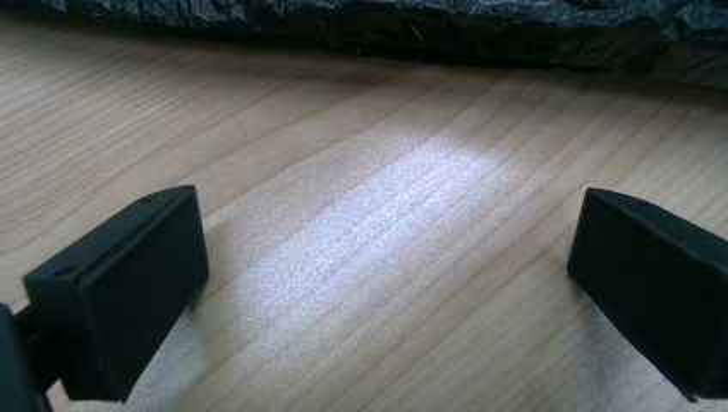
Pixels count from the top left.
<question>When you look at this picture and think about how far things are from the camera, which would you say is nearer, the spot at pixel (294, 393) or the spot at pixel (426, 129)? Answer in JSON.</question>
<answer>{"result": "spot at pixel (294, 393)"}</answer>
<question>Guess how far the spot at pixel (567, 36) is from the lens. In inches, please. Answer in JSON.</question>
<answer>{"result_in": 4.1}</answer>
<question>How far is the spot at pixel (436, 184) from where the picture was taken in inches? Answer in JSON.</question>
<answer>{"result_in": 4.1}</answer>
<question>How far away does the spot at pixel (517, 48) sit from the point where this was shot in inches? Answer in JSON.</question>
<answer>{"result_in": 4.3}</answer>
